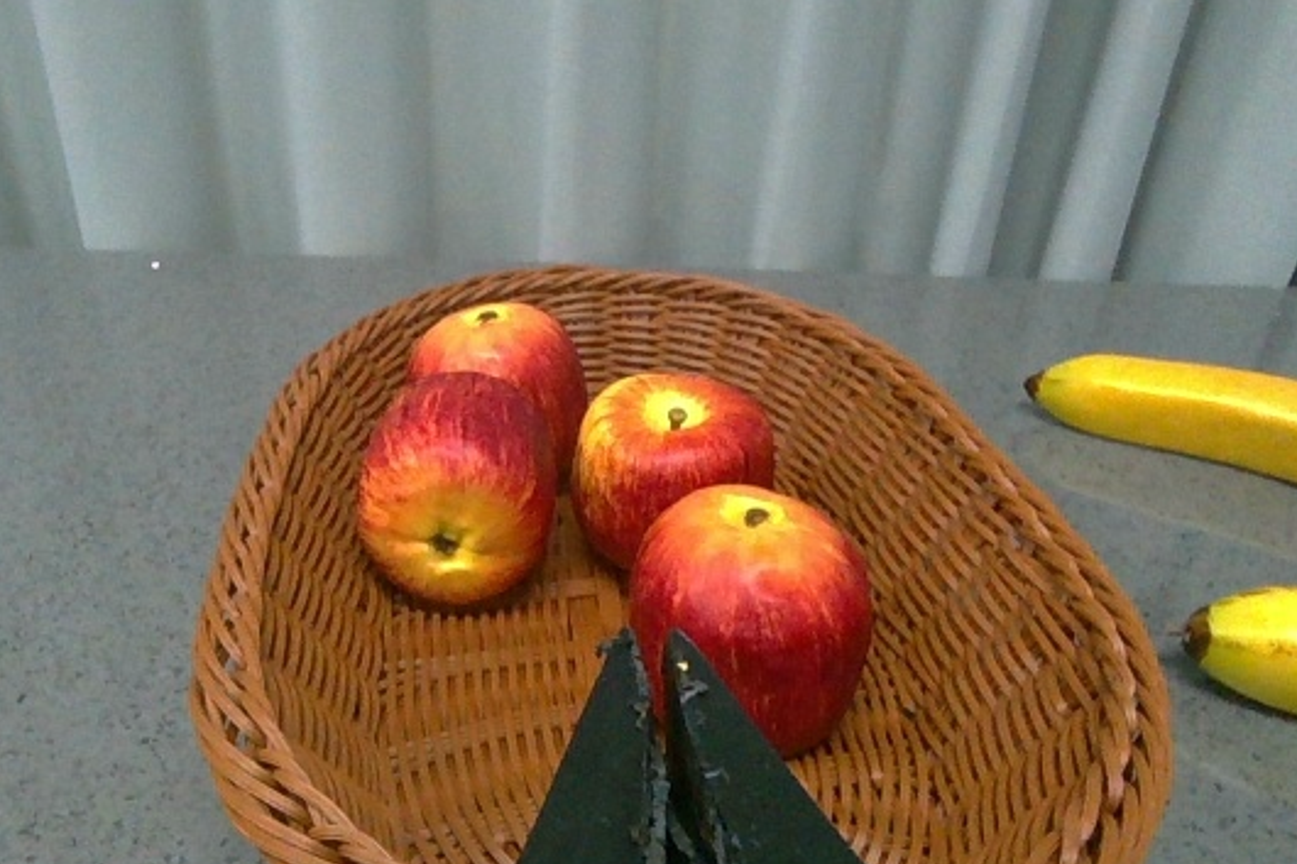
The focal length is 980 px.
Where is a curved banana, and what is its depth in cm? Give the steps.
Position in the image: (1246, 419)
Opposite edges: (1172, 448), (1194, 363)
Apparent span = √((1194 - 1172)² + (448 - 363)²) = 88 px
Real span ≈ 4.0 cm
Distance from the camera = focal length × real span / apparent span = 980 × 4.0 / 88 = 44.5 cm
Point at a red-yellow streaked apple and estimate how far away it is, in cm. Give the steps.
Position in the image: (659, 436)
Opposite edges: (574, 502), (751, 398)
Apparent span = √((751 - 574)² + (502 - 398)²) = 205 px
Real span ≈ 6.9 cm
Distance from the camera = focal length × real span / apparent span = 980 × 6.9 / 205 = 33.0 cm
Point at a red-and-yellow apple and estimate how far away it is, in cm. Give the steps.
Position in the image: (747, 571)
Opposite edges: (632, 576), (868, 652)
Apparent span = √((868 - 632)² + (652 - 576)²) = 248 px
Real span ≈ 6.5 cm
Distance from the camera = focal length × real span / apparent span = 980 × 6.5 / 248 = 25.7 cm
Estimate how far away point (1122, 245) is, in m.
0.662
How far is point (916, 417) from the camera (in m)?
0.351
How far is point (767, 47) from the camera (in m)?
0.604
